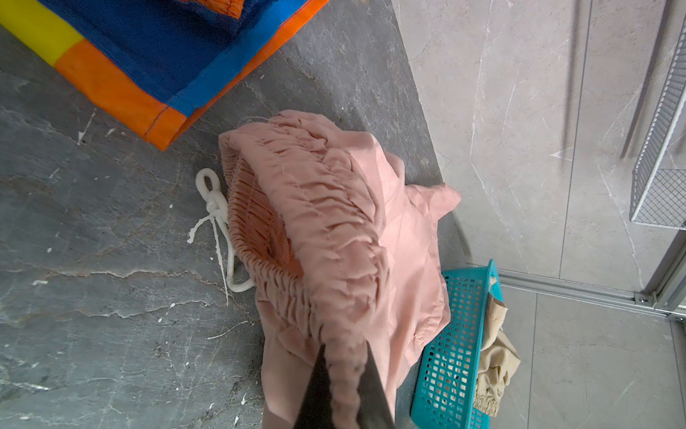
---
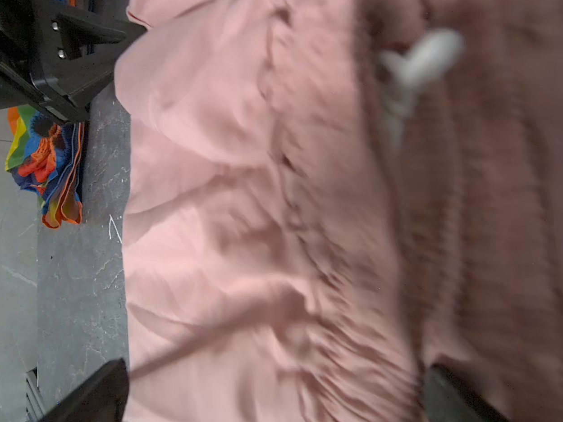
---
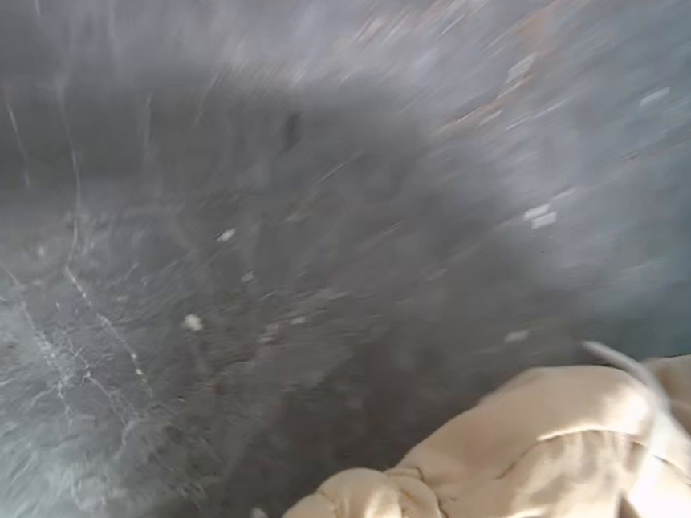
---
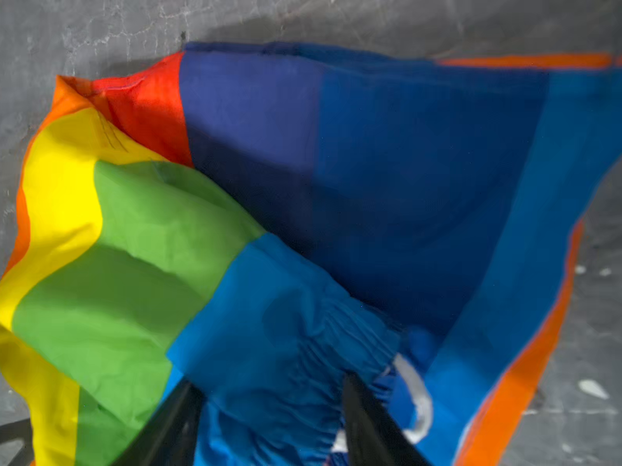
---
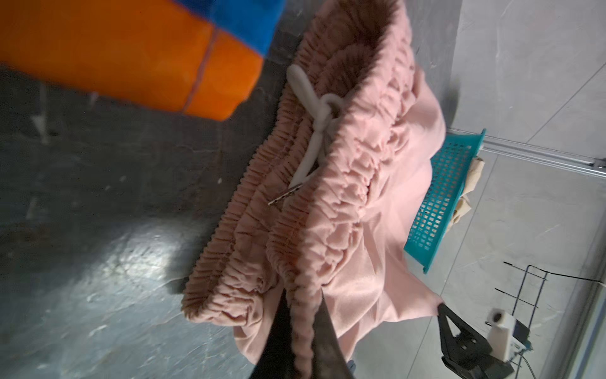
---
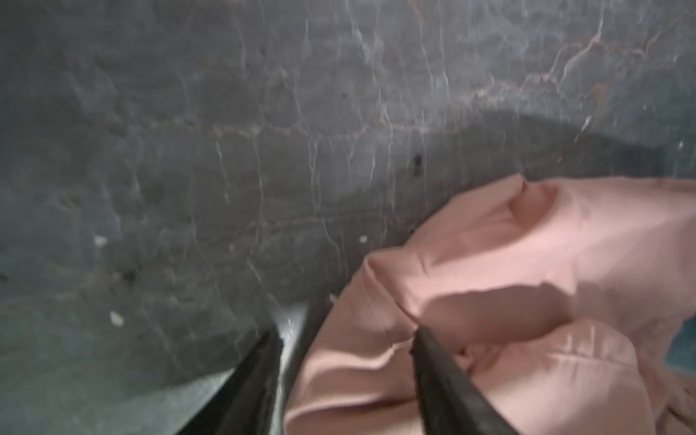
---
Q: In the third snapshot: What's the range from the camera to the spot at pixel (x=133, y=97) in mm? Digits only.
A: 147
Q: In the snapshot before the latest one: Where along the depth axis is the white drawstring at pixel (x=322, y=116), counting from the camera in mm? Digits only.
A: 94
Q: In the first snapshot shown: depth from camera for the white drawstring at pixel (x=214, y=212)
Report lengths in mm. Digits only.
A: 194
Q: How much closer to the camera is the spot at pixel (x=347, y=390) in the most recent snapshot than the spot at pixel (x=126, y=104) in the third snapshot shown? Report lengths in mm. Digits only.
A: 59
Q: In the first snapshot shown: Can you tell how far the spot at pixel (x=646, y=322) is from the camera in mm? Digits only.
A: 635
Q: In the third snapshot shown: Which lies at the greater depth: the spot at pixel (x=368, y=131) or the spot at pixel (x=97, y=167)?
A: spot at pixel (x=368, y=131)
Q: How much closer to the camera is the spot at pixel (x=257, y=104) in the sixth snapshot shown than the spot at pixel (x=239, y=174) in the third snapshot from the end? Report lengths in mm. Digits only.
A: 55
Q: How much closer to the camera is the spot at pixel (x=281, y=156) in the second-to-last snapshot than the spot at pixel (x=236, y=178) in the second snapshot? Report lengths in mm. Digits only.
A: 25
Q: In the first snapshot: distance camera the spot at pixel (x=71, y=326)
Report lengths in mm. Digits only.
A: 139
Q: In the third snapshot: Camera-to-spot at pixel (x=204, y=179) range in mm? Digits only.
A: 160
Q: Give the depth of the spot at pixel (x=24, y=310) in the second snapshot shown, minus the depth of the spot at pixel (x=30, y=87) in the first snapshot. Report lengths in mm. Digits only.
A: 495
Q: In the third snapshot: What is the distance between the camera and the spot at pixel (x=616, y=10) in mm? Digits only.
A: 270
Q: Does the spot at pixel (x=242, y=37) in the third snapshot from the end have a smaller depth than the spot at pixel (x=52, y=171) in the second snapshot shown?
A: Yes.
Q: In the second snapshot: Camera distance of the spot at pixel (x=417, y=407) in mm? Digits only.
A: 95
